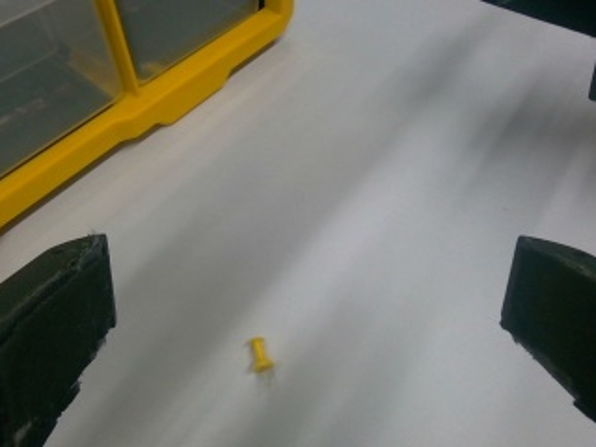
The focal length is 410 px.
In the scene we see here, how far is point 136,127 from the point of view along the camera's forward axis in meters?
0.22

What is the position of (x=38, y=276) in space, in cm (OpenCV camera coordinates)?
(-4.5, 0.9, 6.6)

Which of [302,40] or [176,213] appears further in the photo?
[302,40]

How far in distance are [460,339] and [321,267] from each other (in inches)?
2.79

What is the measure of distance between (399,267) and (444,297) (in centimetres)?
2.5

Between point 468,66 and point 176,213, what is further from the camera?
point 468,66

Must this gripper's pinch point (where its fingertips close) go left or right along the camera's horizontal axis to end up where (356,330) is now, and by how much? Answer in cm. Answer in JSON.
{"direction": "right", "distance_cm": 2.4}

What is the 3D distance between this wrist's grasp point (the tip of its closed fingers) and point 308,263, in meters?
0.09

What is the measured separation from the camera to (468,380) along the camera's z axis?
0.581 feet

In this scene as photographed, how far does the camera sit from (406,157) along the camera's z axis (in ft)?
0.81

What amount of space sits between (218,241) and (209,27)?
0.458ft

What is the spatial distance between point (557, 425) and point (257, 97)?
23.3 centimetres

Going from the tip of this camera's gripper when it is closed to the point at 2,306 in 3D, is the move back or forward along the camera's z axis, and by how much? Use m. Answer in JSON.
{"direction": "back", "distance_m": 0.056}

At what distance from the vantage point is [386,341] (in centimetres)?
18.4

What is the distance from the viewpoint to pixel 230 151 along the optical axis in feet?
0.79

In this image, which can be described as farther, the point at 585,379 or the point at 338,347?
the point at 338,347

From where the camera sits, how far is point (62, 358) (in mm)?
67

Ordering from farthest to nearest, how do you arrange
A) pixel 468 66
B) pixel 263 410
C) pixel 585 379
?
pixel 468 66 → pixel 263 410 → pixel 585 379

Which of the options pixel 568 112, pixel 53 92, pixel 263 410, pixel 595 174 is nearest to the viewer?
pixel 263 410

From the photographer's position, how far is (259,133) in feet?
0.82

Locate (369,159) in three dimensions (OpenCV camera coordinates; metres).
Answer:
(0.042, -0.038, 0.244)

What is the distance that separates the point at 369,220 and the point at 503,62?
181mm

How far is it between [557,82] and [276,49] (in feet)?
0.66

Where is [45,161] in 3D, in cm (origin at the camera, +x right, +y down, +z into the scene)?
(-12.7, -3.1, 19.5)

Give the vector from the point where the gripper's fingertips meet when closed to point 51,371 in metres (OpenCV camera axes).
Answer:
(-0.043, 0.017, -0.050)

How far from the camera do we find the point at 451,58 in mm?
303

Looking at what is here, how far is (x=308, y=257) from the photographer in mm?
204
